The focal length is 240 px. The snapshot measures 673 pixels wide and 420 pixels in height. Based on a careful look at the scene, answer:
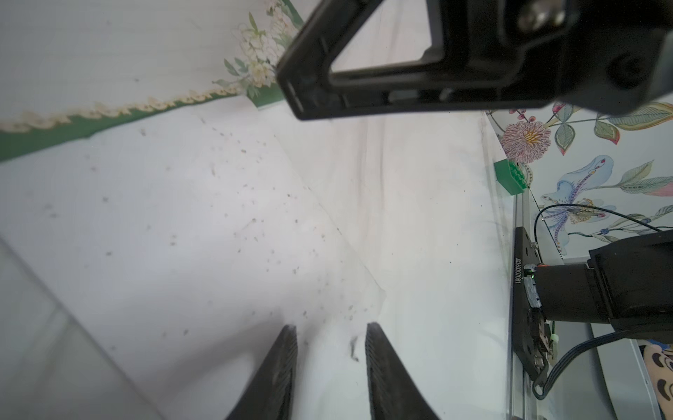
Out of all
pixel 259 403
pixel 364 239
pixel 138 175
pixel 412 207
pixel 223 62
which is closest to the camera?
pixel 259 403

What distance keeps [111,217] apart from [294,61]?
0.247 feet

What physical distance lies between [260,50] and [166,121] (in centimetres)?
7.1

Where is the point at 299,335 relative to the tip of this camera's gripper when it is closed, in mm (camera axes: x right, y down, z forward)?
(-16, 6, 13)

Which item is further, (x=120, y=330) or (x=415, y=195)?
(x=415, y=195)

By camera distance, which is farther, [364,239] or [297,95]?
[364,239]

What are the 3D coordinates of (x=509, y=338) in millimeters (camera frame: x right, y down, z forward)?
(192, 137, 256)

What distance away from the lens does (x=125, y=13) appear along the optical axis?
95 mm

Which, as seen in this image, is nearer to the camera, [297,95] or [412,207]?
[297,95]

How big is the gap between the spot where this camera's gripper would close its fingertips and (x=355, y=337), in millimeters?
38

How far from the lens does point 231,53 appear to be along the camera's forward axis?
0.403 ft

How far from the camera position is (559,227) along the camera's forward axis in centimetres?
54.5

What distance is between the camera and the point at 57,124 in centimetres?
7.4

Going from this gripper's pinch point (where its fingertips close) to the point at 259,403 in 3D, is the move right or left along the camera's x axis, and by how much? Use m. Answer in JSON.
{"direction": "left", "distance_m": 0.019}

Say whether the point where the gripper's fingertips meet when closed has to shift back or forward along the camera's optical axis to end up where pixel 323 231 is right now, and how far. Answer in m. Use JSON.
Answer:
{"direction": "forward", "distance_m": 0.037}

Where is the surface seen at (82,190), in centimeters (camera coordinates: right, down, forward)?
(-7.9, -0.4, 7.4)

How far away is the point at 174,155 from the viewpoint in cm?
9.4

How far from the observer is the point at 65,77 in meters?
0.08

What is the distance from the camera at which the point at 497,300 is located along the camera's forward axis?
263mm

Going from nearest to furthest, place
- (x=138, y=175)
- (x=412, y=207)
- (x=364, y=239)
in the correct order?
(x=138, y=175) → (x=364, y=239) → (x=412, y=207)

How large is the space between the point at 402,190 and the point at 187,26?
6.53 inches

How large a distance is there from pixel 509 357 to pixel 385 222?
0.703 feet

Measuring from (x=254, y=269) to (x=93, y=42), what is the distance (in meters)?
0.10

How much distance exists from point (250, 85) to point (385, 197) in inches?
4.41

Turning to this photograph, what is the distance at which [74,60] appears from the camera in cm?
8.1

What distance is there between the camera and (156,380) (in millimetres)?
75

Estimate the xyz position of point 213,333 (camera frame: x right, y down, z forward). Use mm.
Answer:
(-44, 45, 87)
